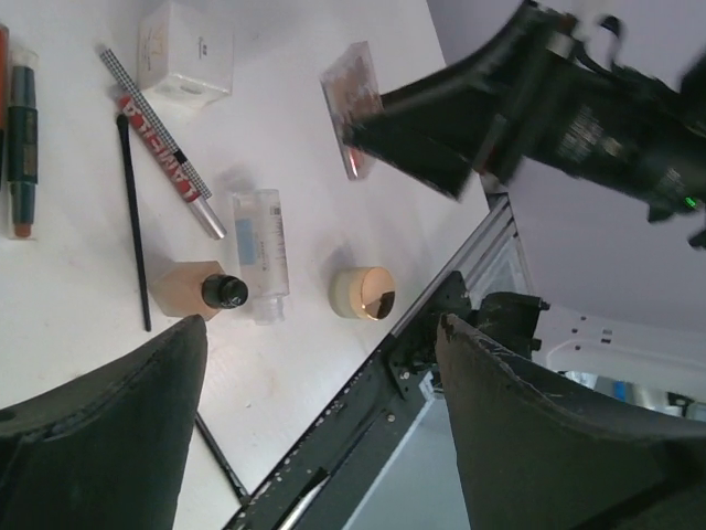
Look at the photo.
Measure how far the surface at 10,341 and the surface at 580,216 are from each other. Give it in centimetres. 76.6 cm
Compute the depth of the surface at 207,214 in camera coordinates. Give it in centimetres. 38.8 cm
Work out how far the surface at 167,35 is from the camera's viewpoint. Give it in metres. 0.330 m
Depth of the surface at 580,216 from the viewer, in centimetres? 77.3 cm
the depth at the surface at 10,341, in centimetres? 29.1 cm
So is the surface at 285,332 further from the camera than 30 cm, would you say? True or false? true
